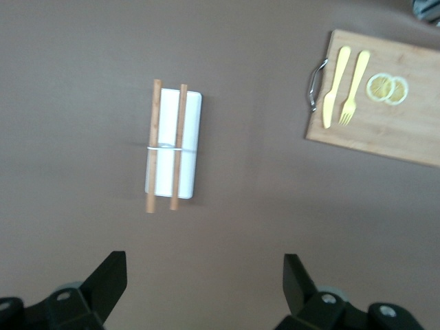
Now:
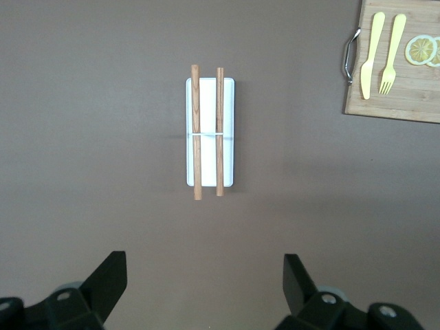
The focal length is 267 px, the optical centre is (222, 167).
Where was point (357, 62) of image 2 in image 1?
[321, 91]
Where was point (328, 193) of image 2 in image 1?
[283, 213]
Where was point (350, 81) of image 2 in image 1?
[314, 108]
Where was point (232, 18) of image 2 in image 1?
[205, 33]
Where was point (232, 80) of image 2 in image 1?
[199, 94]
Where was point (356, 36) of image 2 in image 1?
[323, 66]
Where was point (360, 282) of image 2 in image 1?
hidden
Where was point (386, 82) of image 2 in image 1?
[346, 114]
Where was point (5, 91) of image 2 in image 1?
out of view
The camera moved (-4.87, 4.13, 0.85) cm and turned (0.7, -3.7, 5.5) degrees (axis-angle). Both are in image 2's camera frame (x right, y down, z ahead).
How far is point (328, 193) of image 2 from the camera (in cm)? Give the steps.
Match in image 1: (283, 213)
Lens distortion: small
With the camera's turn undone = (283, 213) rotated by (-0.7, 3.7, -5.5) degrees = (306, 210)
Parallax in x = 306 - 328 = -22 px
Pixels from centre = 306 - 222 = 84 px
Depth = (focal length * move right - pixels from centre * move ahead) / parallax = (267 * (-4.87) - 84 * 0.85) / (-22) = (-1300.29 - 71.4) / (-22) = -1371.69 / (-22) = 62.3 cm
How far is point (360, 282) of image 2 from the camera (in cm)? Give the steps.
Match in image 1: hidden, so can't triangulate
Depth: about 63.7 cm
